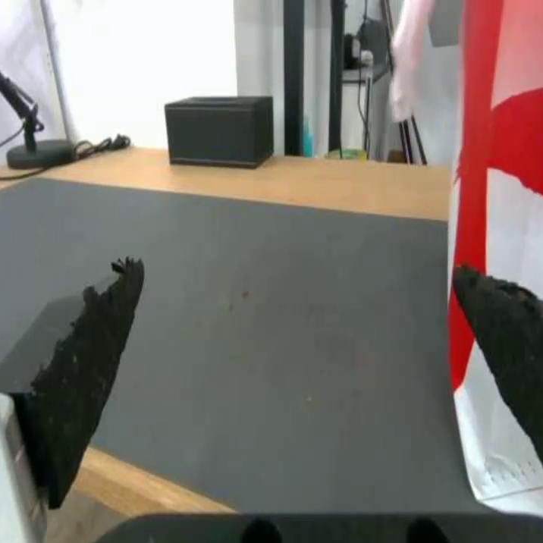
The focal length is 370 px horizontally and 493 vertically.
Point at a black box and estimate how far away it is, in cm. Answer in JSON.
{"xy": [224, 131], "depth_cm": 75.0}
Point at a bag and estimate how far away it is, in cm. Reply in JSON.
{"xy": [539, 198], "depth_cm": 16.8}
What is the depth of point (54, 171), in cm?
81.1
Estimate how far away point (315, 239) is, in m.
0.486
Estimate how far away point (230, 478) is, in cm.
23.1
